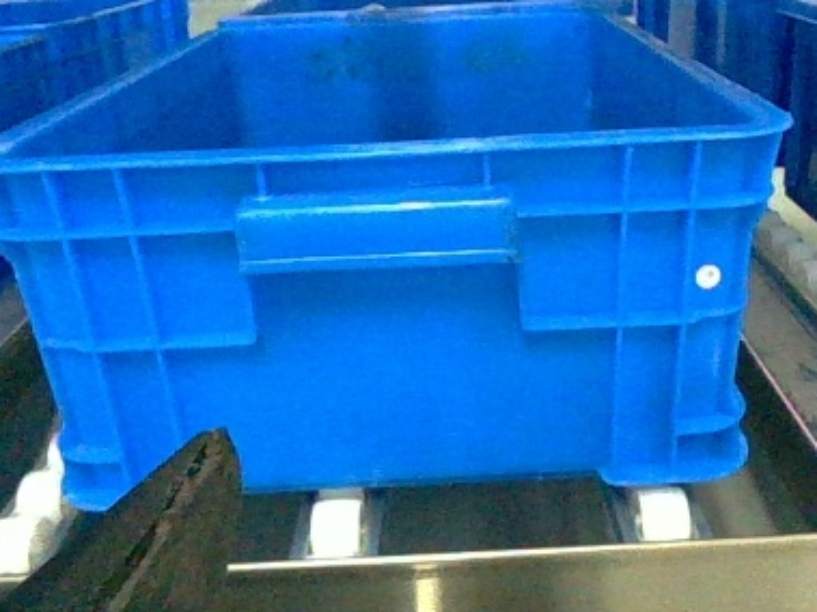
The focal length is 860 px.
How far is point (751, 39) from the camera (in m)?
0.775
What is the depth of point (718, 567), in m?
0.330
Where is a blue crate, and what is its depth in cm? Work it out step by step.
Pixel: (434, 246)
Opposite edges: (16, 269), (748, 238)
Apparent size = √((748 − 16)² + (269 − 238)²) = 733 px
True size ≈ 28.9 cm
Depth = focal length × true size / apparent size = 860 × 28.9 / 733 = 33.9 cm
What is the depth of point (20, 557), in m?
0.380
